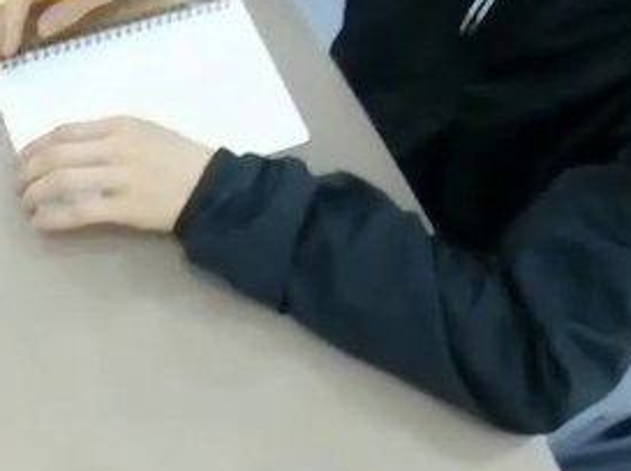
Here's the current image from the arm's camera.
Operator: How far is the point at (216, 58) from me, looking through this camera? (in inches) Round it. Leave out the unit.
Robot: 25
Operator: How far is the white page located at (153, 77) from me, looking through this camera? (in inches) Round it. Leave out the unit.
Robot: 24
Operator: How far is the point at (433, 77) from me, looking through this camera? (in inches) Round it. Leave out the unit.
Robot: 26
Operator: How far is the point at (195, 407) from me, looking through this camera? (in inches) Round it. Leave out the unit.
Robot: 21
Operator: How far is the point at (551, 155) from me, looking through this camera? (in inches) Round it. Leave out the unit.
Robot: 23
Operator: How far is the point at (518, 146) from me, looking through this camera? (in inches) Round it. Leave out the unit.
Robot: 24
